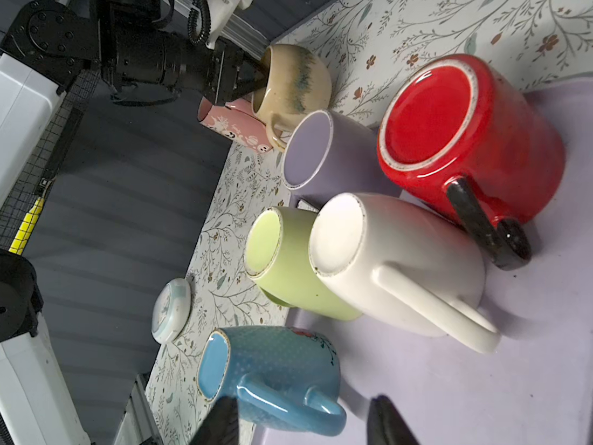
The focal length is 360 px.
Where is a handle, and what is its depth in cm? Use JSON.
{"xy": [453, 317], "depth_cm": 19.7}
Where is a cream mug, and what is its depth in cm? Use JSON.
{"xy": [392, 257], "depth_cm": 20.6}
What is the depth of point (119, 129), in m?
0.718
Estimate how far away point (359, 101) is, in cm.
44.1
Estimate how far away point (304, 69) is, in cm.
44.6
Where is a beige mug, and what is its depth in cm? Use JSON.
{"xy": [298, 90], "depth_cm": 44.7}
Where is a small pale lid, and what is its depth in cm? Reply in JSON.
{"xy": [172, 306], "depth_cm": 62.8}
